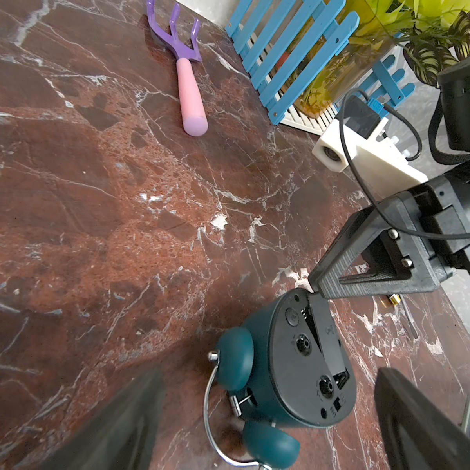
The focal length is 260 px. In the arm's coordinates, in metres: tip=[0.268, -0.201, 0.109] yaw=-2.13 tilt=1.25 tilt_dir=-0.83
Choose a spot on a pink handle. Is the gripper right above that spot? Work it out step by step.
Pink handle: at (192, 106)
Where the gripper would land: (162, 415)
Error right in the picture: about -0.043 m (measured parallel to the ground, though from here the point appears right of the landing spot)
Error up in the picture: about 0.252 m
Picture right, in the arm's axes = (cos(yaw), sin(yaw)) = (cos(-2.13), sin(-2.13)) = (-0.531, -0.848)
Picture up, in the arm's axes = (-sin(yaw), cos(yaw)) = (0.848, -0.531)
Move = error right * picture right + error up * picture up = -0.043 * (-0.531, -0.848) + 0.252 * (0.848, -0.531) = (0.237, -0.097) m
Target = tip + move = (0.268, -0.201) + (0.237, -0.097) = (0.505, -0.298) m
Distance to move = sqrt(0.237^2 + (-0.097)^2) = 0.256 m
Lined up (within 0.02 m)? 0.256 >= 0.02, so no
